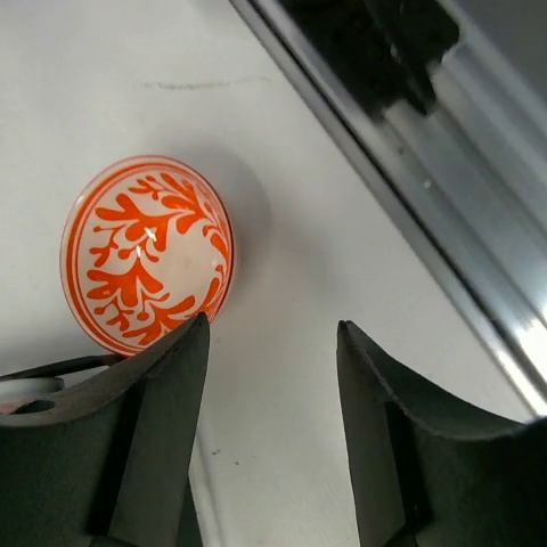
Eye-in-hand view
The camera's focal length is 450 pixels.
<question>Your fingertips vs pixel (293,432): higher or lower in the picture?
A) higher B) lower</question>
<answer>A)</answer>
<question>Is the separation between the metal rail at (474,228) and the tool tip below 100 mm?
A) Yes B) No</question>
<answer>B)</answer>
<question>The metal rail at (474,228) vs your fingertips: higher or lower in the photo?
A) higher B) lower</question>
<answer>A)</answer>
